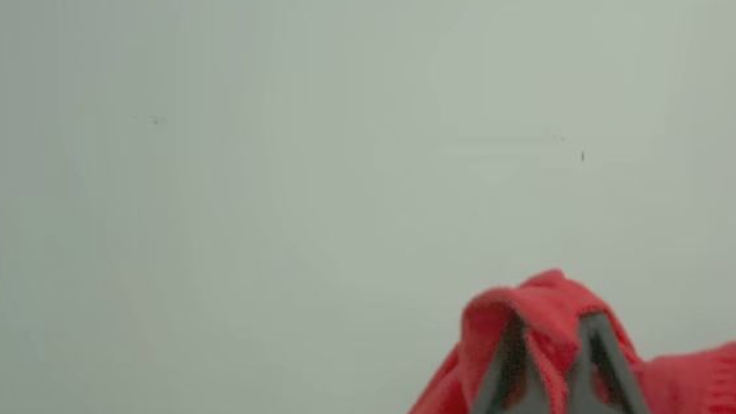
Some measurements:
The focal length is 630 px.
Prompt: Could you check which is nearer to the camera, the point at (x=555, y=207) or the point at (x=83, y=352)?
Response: The point at (x=83, y=352)

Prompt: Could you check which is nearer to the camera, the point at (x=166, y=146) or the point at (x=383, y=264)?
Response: The point at (x=166, y=146)

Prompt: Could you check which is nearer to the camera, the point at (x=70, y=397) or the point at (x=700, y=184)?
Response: The point at (x=70, y=397)

